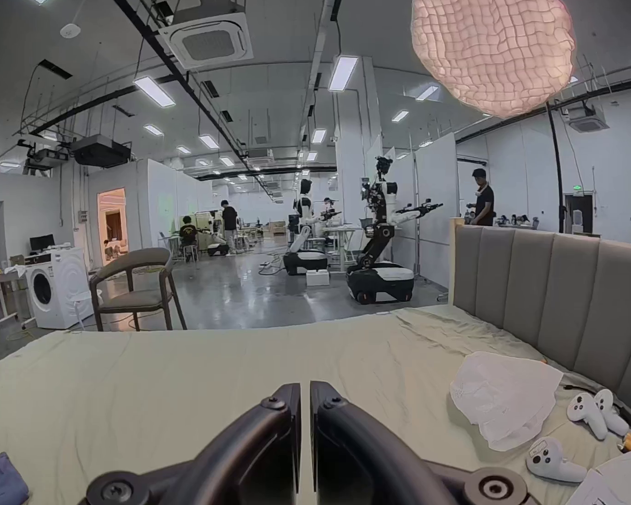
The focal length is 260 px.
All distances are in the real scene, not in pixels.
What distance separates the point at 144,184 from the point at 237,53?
16.544 feet

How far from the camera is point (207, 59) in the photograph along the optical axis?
2.790 metres

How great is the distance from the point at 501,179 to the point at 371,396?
10.261 meters

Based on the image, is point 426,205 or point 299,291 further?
point 299,291

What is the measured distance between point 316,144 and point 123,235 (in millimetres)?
6713

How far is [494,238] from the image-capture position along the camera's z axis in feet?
2.569

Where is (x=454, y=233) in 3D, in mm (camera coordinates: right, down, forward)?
(602, -91, 1032)

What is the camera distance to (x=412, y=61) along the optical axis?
5334mm

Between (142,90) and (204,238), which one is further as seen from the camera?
(204,238)

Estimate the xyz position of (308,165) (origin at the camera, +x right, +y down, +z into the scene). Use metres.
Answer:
(-0.229, -2.831, 8.184)

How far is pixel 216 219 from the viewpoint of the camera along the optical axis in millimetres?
7059

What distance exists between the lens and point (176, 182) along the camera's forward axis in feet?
23.986

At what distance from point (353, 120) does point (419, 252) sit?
407.4 cm

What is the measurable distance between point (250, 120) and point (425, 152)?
23.038ft

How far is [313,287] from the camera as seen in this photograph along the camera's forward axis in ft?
11.190

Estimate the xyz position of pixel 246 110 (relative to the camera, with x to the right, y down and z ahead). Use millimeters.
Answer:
(-2253, -4785, 7747)

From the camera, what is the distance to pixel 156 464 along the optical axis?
29.8 cm

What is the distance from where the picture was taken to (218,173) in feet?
25.624

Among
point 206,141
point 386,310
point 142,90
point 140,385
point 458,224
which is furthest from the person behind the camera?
point 206,141

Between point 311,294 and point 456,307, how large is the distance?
2276 mm

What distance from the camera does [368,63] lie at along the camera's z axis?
5.581m

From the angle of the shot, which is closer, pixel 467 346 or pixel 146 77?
pixel 467 346

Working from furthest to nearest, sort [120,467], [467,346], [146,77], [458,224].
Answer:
[146,77], [458,224], [467,346], [120,467]
